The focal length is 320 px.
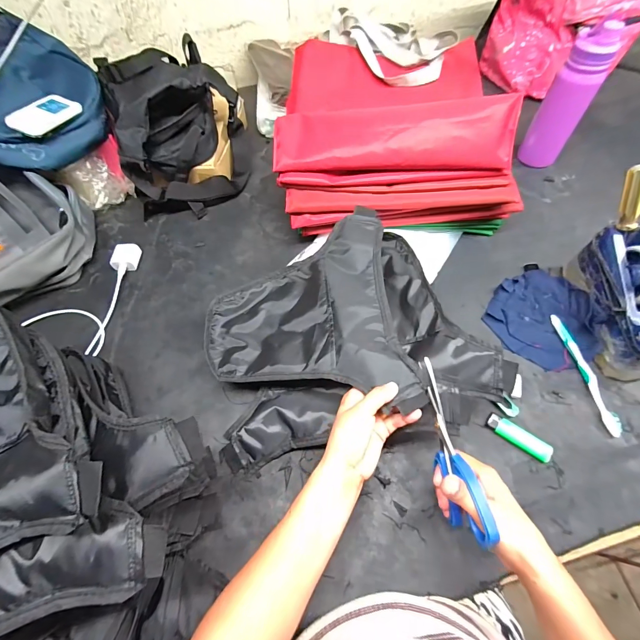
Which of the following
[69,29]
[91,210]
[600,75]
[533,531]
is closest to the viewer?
[533,531]

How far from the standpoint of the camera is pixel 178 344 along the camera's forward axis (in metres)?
0.544

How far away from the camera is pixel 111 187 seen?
69.0cm

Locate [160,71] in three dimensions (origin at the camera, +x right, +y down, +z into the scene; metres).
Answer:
(-0.341, -0.529, 0.688)

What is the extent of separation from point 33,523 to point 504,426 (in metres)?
0.510

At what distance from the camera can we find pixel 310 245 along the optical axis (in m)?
0.614

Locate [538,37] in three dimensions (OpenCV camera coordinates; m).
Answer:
(0.511, -0.659, 0.754)

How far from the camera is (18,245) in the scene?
54.0 centimetres

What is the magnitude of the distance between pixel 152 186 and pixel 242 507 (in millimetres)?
620

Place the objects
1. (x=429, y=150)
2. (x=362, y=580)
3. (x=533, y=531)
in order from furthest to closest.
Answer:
(x=429, y=150) → (x=362, y=580) → (x=533, y=531)

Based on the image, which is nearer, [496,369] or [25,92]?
[496,369]

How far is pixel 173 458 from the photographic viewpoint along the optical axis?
0.978 ft

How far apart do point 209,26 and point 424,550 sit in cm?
123.5

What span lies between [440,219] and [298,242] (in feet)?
0.868

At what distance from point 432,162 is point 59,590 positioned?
2.168ft

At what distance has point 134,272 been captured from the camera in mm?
621

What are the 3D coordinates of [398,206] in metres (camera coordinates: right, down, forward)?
(0.136, -0.197, 0.562)

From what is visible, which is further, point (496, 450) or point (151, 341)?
point (151, 341)

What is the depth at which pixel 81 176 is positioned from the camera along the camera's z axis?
0.650 meters

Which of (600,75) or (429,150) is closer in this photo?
(429,150)

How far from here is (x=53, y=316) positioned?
22.04 inches

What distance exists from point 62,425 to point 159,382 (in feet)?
0.622

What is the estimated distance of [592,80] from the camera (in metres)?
0.580
